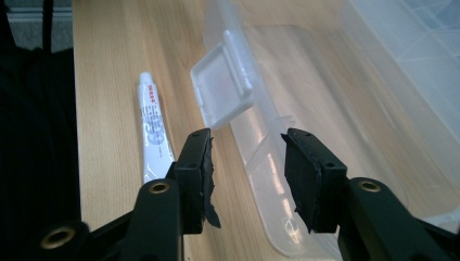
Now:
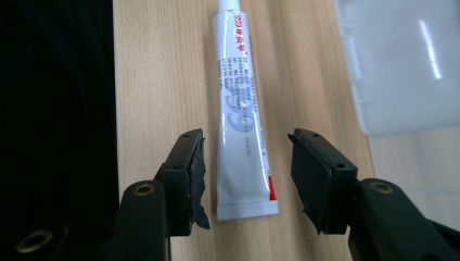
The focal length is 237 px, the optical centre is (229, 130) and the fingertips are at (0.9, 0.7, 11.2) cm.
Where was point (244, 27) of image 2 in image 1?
[154, 90]
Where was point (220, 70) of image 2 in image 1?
[142, 113]
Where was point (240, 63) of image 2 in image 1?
[152, 108]
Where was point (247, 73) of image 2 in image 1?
[157, 113]
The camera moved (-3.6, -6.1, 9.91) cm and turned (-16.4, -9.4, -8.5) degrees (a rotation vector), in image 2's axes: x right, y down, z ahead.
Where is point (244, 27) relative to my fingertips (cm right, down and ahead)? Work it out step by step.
In image 1: (154, 90)
Lens distortion: small
Without the rotation = (154, 90) rotated by (16.4, 9.4, 8.5) degrees = (202, 9)
Parallax in x = 202 - 244 = -42 px
Pixels from centre = 202 - 229 = -27 px
Depth = (focal length * move right - pixels from centre * move ahead) / parallax = (237 * (-3.6) - (-27) * 9.91) / (-42) = (-853.2 - (-267.57)) / (-42) = -585.63 / (-42) = 13.9 cm
Right of the camera = (x - centre x) * depth / focal length = (244 - 229) * 13.9 / 237 = 0.9 cm
Down from the camera = (y - centre y) * depth / focal length = (27 - 130) * 13.9 / 237 = -6.0 cm
Offset = (right, down, depth) - fingertips = (0.9, -6.0, 13.9) - (0.9, 0.7, 11.2) = (0.0, -6.7, 2.7) cm
Between the fingers? no
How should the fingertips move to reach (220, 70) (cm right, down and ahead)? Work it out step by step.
In image 1: (142, 113)
Lens distortion: small
Without the rotation = (142, 113) rotated by (16.4, 9.4, 8.5) degrees = (188, 33)
Parallax in y = 33 - 70 = -37 px
Pixels from centre = 33 - 130 = -97 px
Depth = (focal length * move down - pixels from centre * move ahead) / parallax = (237 * (-6.1) - (-97) * 9.91) / (-37) = (-1445.7 - (-961.27)) / (-37) = -484.43 / (-37) = 13.1 cm
Right of the camera = (x - centre x) * depth / focal length = (220 - 229) * 13.1 / 237 = -0.5 cm
Down from the camera = (y - centre y) * depth / focal length = (70 - 130) * 13.1 / 237 = -3.3 cm
Offset = (right, down, depth) - fingertips = (-0.5, -3.3, 13.1) - (0.9, 0.7, 11.2) = (-1.4, -4.0, 1.9) cm
Between the fingers? no
